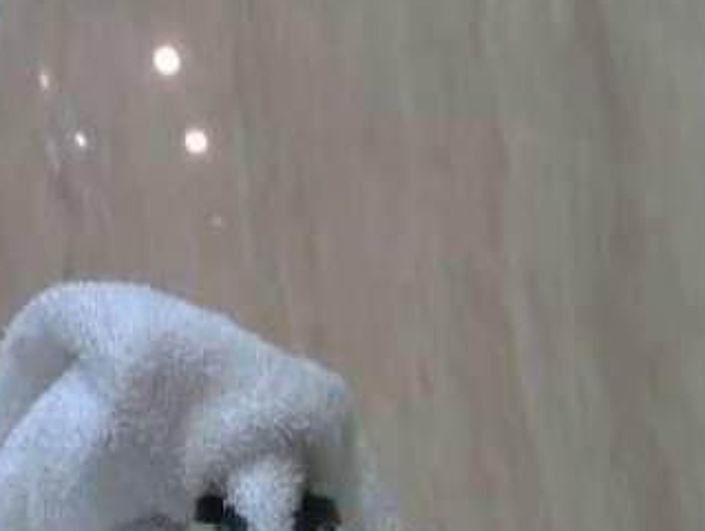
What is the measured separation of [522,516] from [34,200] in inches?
9.63

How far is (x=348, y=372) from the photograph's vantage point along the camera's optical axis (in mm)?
326

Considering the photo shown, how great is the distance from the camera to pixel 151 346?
0.18 m

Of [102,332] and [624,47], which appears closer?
[102,332]

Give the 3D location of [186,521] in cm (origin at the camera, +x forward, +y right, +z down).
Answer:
(18.2, -4.3, 5.0)

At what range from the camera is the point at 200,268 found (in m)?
0.32

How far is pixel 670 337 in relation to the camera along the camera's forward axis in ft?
1.13

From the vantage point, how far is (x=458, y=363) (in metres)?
0.33

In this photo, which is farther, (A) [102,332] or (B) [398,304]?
(B) [398,304]

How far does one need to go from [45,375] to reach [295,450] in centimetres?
7.5

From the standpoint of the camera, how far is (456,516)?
12.81 inches

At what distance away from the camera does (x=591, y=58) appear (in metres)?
0.35

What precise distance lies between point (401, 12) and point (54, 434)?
0.23 metres

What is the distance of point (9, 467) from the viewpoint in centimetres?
18.8

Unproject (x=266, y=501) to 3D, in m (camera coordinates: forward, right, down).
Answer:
(0.175, -0.022, 0.043)

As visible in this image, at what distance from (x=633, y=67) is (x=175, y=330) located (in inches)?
10.07

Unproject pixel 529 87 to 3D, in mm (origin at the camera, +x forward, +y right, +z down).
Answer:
(349, 79, -61)

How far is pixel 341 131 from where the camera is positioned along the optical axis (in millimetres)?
337

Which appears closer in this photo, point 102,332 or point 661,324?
point 102,332

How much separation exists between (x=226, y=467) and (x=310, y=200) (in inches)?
6.49

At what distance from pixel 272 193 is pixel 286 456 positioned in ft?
0.53
